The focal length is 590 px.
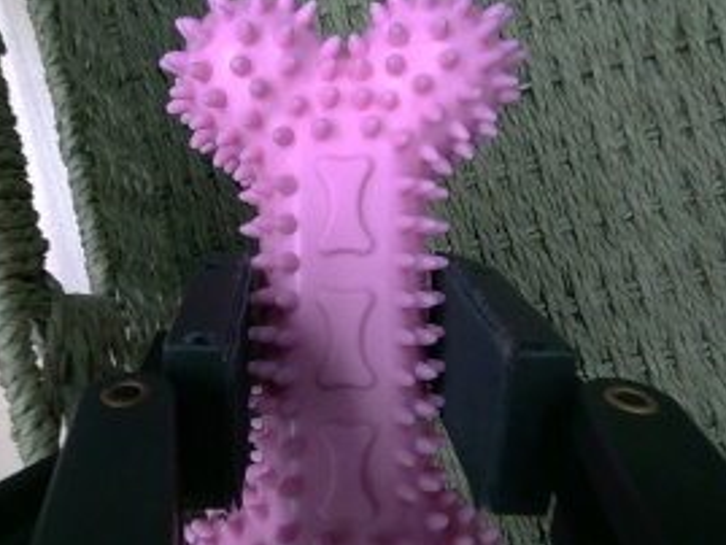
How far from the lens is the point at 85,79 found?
0.518ft

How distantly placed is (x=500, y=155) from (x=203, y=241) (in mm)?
109

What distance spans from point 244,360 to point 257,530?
2.4 cm

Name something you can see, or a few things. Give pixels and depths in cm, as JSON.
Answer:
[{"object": "pink spiky bone-shaped toy", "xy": [341, 219], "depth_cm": 8.1}]

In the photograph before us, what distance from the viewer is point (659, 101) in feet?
0.691

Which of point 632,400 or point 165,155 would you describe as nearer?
point 632,400

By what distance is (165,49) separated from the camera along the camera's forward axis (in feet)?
0.680

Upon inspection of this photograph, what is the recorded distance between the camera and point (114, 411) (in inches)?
2.40

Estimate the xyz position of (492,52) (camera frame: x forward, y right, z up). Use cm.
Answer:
(8.1, 1.7, 3.0)

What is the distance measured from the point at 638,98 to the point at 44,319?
0.199 meters

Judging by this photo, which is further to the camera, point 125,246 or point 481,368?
point 125,246

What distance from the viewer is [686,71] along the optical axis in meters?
0.212

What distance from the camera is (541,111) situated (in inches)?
8.28

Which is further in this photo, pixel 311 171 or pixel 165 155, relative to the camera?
pixel 165 155

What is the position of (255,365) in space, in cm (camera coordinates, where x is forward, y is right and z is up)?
(8.2, -1.5, -1.3)

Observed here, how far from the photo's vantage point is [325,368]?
0.080 metres

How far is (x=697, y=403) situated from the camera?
0.695ft

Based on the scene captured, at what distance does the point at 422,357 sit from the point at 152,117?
0.540 feet
